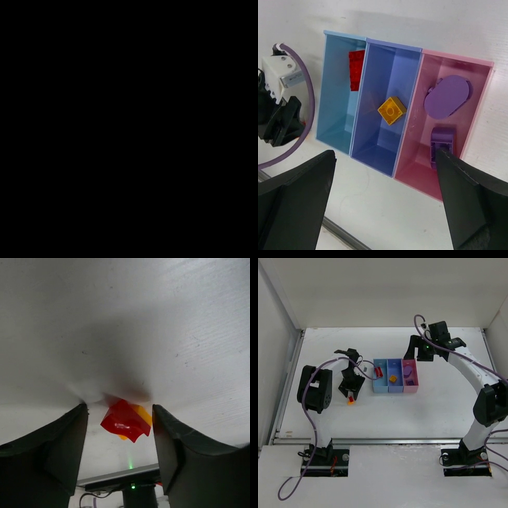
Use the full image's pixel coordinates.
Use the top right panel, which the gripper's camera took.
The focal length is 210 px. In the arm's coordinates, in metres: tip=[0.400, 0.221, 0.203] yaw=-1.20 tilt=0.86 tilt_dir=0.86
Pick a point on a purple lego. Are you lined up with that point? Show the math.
Purple lego: pixel (442, 141)
Spot straight below the gripper: (445, 124)
Offset right in the picture: about 0.002 m
Offset up in the picture: about -0.021 m
Picture right, in the arm's axes = (cos(yaw), sin(yaw)) = (cos(-1.20), sin(-1.20)) = (0.362, -0.932)
Picture up, in the arm's axes = (-sin(yaw), cos(yaw)) = (0.932, 0.362)
Move = offset right * picture right + offset up * picture up = 0.002 * (0.362, -0.932) + (-0.021) * (0.932, 0.362) = (-0.019, -0.009) m
Target = tip + move = (0.400, 0.221) + (-0.019, -0.009) = (0.381, 0.212) m
Length of the move = sqrt((-0.019)^2 + (-0.009)^2) = 0.021 m
Lined up (within 0.02 m)? 0.021 >= 0.02, so no
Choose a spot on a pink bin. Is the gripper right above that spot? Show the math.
Pink bin: pixel (474, 99)
Spot straight below the gripper: (445, 124)
Offset right in the picture: about 0.039 m
Offset up in the picture: about 0.036 m
Picture right, in the arm's axes = (cos(yaw), sin(yaw)) = (cos(-1.20), sin(-1.20)) = (0.362, -0.932)
Picture up, in the arm's axes = (-sin(yaw), cos(yaw)) = (0.932, 0.362)
Move = offset right * picture right + offset up * picture up = 0.039 * (0.362, -0.932) + 0.036 * (0.932, 0.362) = (0.048, -0.023) m
Target = tip + move = (0.400, 0.221) + (0.048, -0.023) = (0.448, 0.198) m
Length of the move = sqrt(0.048^2 + (-0.023)^2) = 0.053 m
Lined up (within 0.02 m)? 0.053 >= 0.02, so no
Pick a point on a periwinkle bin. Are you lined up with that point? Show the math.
Periwinkle bin: pixel (381, 141)
Spot straight below the gripper: (445, 124)
Offset right in the picture: about -0.110 m
Offset up in the picture: about -0.034 m
Picture right, in the arm's axes = (cos(yaw), sin(yaw)) = (cos(-1.20), sin(-1.20)) = (0.362, -0.932)
Picture up, in the arm's axes = (-sin(yaw), cos(yaw)) = (0.932, 0.362)
Move = offset right * picture right + offset up * picture up = -0.110 * (0.362, -0.932) + (-0.034) * (0.932, 0.362) = (-0.072, 0.090) m
Target = tip + move = (0.400, 0.221) + (-0.072, 0.090) = (0.328, 0.311) m
Length of the move = sqrt((-0.072)^2 + 0.090^2) = 0.115 m
Lined up (within 0.02 m)? 0.115 >= 0.02, so no
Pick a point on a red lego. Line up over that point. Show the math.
Red lego: pixel (356, 69)
Spot straight below the gripper: (445, 124)
Offset right in the picture: about -0.136 m
Offset up in the picture: about 0.084 m
Picture right, in the arm's axes = (cos(yaw), sin(yaw)) = (cos(-1.20), sin(-1.20)) = (0.362, -0.932)
Picture up, in the arm's axes = (-sin(yaw), cos(yaw)) = (0.932, 0.362)
Move = offset right * picture right + offset up * picture up = -0.136 * (0.362, -0.932) + 0.084 * (0.932, 0.362) = (0.029, 0.157) m
Target = tip + move = (0.400, 0.221) + (0.029, 0.157) = (0.429, 0.378) m
Length of the move = sqrt(0.029^2 + 0.157^2) = 0.160 m
Lined up already (within 0.02 m)? 0.160 >= 0.02, so no
